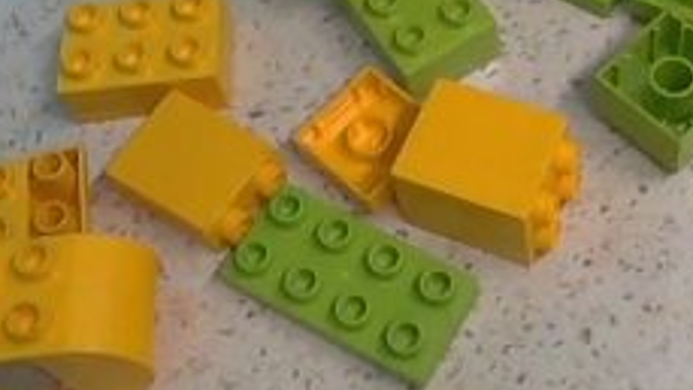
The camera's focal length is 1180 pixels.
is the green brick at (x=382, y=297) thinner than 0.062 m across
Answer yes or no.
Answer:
yes
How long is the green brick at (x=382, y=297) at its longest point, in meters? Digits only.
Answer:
0.063
